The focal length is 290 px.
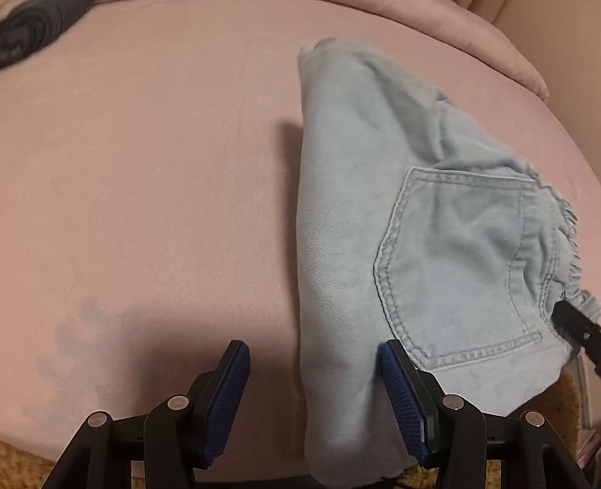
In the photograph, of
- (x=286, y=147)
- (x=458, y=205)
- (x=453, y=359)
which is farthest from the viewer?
(x=286, y=147)

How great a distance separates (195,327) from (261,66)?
0.758 ft

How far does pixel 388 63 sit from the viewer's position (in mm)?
142

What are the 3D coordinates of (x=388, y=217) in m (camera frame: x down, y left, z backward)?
(-0.013, -0.042, -0.136)

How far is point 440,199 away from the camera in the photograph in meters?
0.147

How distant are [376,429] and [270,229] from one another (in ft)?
0.349

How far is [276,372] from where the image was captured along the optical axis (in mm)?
116

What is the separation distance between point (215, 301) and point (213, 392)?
0.181 ft

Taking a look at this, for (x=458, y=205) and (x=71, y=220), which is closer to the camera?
(x=71, y=220)

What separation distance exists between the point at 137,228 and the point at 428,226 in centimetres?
14.8

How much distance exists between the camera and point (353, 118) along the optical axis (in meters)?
0.138

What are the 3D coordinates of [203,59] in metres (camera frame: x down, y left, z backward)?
(-0.175, 0.092, -0.226)

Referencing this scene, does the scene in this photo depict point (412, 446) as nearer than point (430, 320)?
Yes

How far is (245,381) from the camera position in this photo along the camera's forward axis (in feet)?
0.319

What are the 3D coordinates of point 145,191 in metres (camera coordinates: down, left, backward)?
(-0.029, 0.082, -0.139)

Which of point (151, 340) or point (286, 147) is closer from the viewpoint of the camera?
point (151, 340)

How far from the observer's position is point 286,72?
0.775 ft

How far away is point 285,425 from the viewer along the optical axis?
4.20 inches

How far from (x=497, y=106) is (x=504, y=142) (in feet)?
0.478

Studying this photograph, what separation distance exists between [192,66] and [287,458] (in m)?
0.289

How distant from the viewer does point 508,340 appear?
140 mm

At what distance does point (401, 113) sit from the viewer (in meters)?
0.144

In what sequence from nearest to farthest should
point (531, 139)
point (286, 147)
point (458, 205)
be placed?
point (458, 205)
point (286, 147)
point (531, 139)
